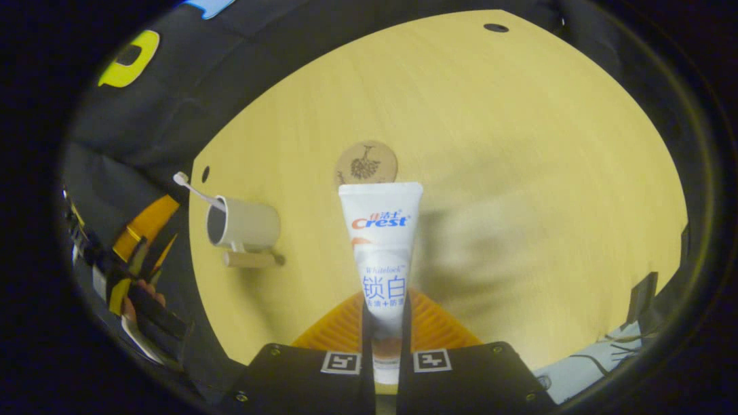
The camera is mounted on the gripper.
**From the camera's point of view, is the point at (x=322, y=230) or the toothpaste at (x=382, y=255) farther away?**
The point at (x=322, y=230), it's more distant.

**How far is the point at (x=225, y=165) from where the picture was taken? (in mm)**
487 millimetres.

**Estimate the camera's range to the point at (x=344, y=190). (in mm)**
That's 100 millimetres.

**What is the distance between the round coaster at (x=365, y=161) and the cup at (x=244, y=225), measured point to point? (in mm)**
~197 millimetres

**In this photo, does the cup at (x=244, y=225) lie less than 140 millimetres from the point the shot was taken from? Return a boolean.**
False

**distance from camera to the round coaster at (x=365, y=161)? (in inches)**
I'd estimate 11.8 inches.

